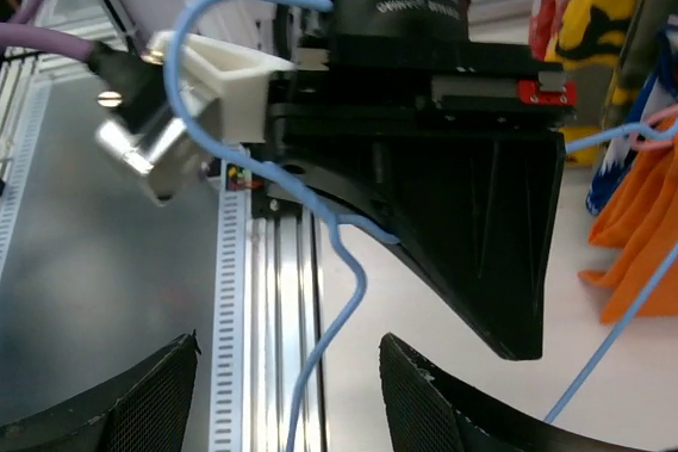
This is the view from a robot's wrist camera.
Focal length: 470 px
Q1. How far apart sideways are the gripper tips and the cloth at column 658, row 93, and in what direction?
1. left: 28.2 centimetres 2. right: 28.2 centimetres
A1. 2

Q2. What is the remaining forward travel for the fingers to reach the cloth at column 658, row 93?
1. 25.6 centimetres 2. 102.4 centimetres 3. 51.2 centimetres
A2. 1

